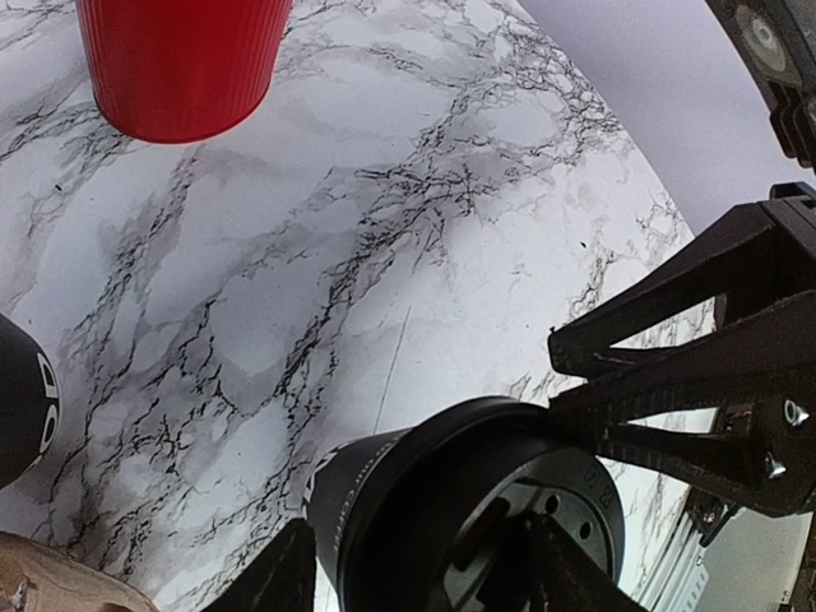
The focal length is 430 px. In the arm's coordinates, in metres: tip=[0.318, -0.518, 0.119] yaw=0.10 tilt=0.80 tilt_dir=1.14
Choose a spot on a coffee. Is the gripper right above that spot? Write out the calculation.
Coffee: pixel (384, 511)
Spot straight below the gripper: (419, 538)
Gap right in the image ≈ -0.011 m
Gap up in the image ≈ 0.009 m
Image right, in the arm's axes = (cos(yaw), sin(yaw)) = (cos(0.10), sin(0.10)) = (0.995, 0.100)
Image up, in the arm's axes = (-sin(yaw), cos(yaw)) = (-0.100, 0.995)
Move = gap right · image right + gap up · image up = -0.011 · (0.995, 0.100) + 0.009 · (-0.100, 0.995) = (-0.012, 0.008) m
Goal = tip + move = (0.318, -0.518) + (-0.012, 0.008) = (0.306, -0.510) m
Distance to move = √((-0.012)² + 0.008²) = 0.014 m
Lined up (within 0.02 m)? 0.014 < 0.02, so yes
